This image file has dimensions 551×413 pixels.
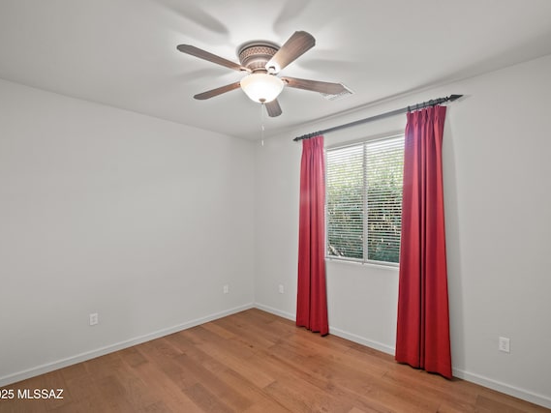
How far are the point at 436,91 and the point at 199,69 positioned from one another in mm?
2158

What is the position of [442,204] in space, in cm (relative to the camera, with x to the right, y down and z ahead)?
(151, -2, 237)

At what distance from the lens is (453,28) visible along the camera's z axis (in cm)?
169

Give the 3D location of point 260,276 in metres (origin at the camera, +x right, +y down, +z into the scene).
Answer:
(-0.22, 1.10, 4.30)

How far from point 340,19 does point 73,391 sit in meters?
3.45

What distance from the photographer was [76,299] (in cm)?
280

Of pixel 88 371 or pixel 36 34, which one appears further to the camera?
pixel 88 371

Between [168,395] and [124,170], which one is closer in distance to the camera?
[168,395]

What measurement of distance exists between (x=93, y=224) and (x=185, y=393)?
74.5 inches

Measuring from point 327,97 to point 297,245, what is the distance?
77.4 inches

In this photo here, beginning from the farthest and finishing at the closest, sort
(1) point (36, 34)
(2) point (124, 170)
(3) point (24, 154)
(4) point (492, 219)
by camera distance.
(2) point (124, 170), (3) point (24, 154), (4) point (492, 219), (1) point (36, 34)

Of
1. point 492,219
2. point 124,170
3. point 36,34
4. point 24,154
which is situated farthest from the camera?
point 124,170

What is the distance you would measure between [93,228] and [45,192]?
0.52 meters

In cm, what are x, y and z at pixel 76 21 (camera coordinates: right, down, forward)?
(-121, -113, 172)

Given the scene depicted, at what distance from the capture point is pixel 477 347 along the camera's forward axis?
2223mm

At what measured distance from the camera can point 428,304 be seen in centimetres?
241

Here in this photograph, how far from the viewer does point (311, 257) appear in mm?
3445

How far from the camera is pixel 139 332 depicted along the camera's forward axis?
320 cm

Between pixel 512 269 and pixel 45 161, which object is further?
pixel 45 161

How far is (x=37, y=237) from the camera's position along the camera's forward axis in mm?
2615

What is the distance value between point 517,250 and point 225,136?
3.65 metres

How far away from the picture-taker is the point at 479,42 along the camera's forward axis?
181 cm

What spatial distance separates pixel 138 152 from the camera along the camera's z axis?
10.7 ft
